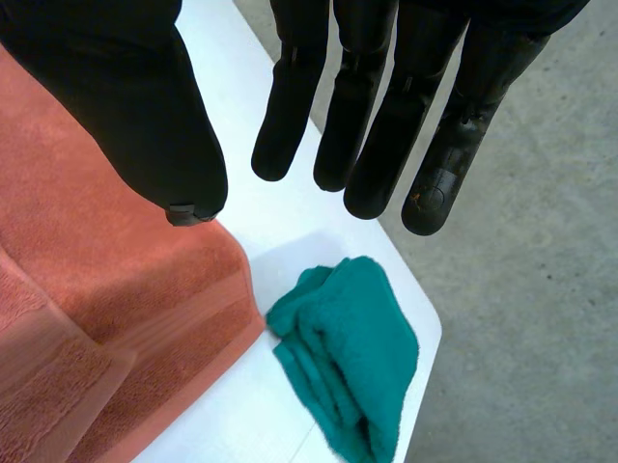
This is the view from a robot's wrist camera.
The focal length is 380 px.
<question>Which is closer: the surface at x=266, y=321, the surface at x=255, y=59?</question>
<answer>surface at x=266, y=321</answer>
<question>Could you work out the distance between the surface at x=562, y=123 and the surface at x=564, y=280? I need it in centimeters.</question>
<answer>26.2</answer>
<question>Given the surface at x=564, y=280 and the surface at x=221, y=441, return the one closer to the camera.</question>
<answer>surface at x=221, y=441</answer>
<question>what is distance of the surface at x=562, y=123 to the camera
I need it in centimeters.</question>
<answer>58.8</answer>
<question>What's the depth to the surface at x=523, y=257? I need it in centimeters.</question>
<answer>66.4</answer>
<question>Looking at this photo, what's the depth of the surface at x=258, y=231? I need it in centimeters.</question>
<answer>46.4</answer>
